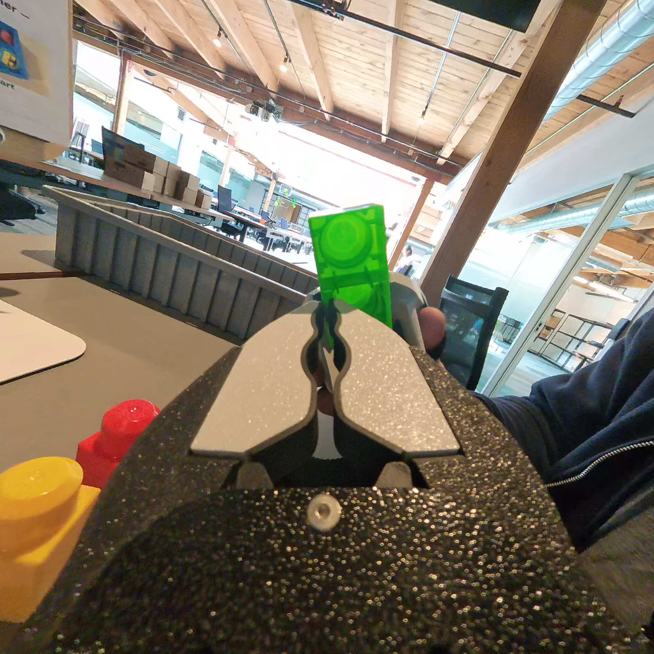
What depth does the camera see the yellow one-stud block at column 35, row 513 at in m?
0.100

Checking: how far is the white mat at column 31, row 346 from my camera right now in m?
0.237

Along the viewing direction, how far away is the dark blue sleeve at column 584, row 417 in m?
0.298

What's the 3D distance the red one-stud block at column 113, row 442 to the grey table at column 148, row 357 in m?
0.171

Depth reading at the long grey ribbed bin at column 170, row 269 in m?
0.402

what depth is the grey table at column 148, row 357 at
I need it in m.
0.291

